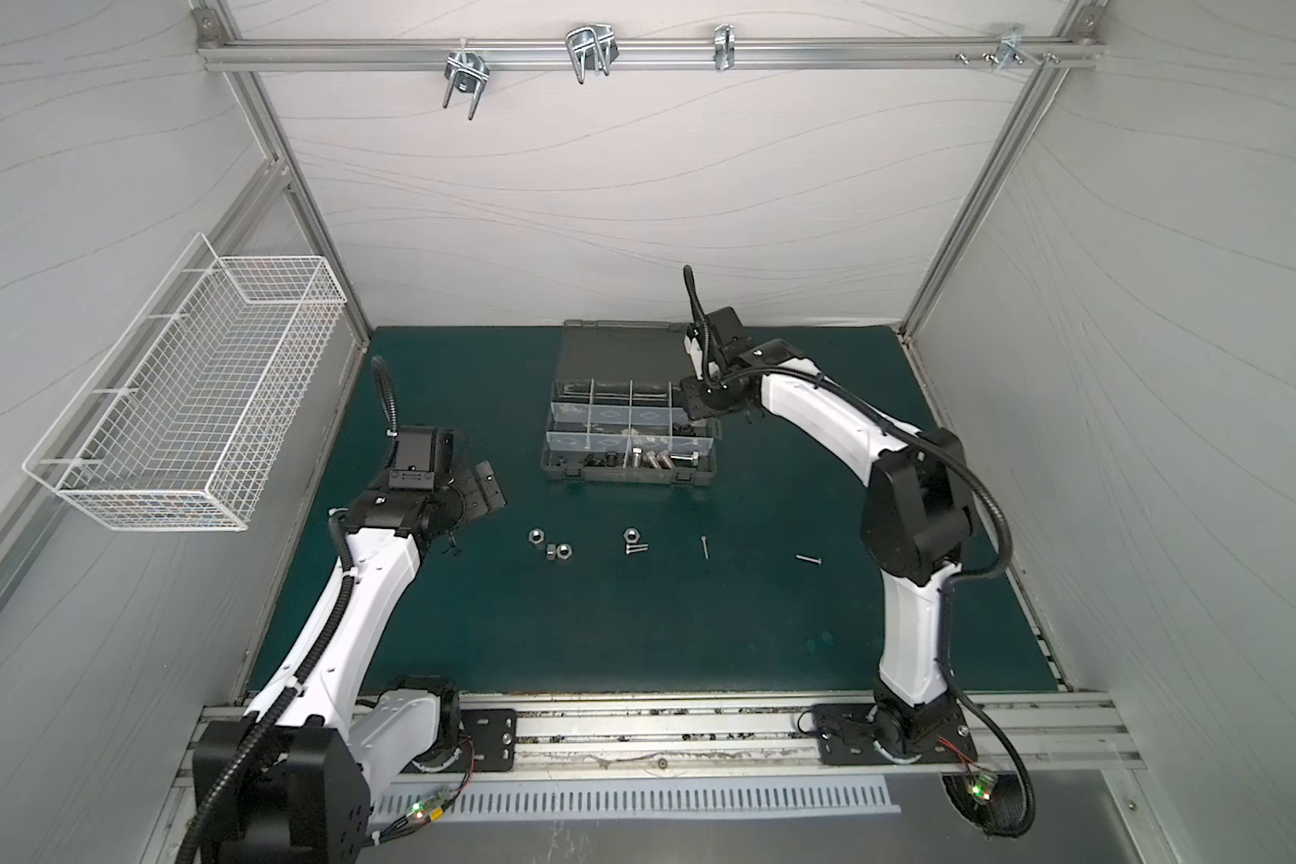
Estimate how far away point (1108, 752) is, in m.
0.75
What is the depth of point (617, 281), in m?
1.18
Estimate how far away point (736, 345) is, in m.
0.76
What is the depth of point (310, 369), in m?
0.74
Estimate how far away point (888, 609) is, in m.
0.62
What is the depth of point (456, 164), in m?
0.99
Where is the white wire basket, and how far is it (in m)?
(245, 326), 0.805 m
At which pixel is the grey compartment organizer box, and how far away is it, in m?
(610, 417), 1.061 m
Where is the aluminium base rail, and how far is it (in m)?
(762, 742), 0.760 m
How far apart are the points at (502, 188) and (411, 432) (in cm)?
54.4
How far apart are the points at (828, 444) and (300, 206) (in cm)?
95.4
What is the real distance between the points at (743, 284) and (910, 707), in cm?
79.9
